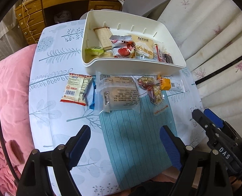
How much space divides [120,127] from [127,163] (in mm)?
101

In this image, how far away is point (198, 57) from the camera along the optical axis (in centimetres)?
33.2

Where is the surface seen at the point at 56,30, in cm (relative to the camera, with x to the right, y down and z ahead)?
(-26.9, -28.1, 28.7)

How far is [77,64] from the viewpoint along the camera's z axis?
0.883 ft

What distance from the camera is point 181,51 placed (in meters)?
0.42

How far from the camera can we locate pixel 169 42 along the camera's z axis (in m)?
0.32

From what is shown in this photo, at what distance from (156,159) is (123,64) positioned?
27.7cm

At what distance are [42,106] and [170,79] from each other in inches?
15.75

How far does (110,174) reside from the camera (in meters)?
0.21

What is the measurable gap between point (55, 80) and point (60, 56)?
0.09 m

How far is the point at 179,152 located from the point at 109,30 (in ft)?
1.34

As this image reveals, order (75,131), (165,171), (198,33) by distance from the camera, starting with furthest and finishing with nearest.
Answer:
(198,33) → (165,171) → (75,131)

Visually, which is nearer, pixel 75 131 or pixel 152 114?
pixel 75 131

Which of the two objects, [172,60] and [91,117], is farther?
[172,60]

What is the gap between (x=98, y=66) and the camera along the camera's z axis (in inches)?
8.76

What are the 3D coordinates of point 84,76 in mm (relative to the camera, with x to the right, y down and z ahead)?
(-96, -57, 253)

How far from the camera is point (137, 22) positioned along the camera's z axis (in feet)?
1.06

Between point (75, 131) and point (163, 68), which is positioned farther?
point (163, 68)

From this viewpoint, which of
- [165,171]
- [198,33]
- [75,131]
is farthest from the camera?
[198,33]

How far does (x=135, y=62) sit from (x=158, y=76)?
13.8 centimetres

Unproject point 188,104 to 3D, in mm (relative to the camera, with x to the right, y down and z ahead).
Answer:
(263, 27, 335)

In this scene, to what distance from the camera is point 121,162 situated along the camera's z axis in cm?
22.2

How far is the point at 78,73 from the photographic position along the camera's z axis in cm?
26.2
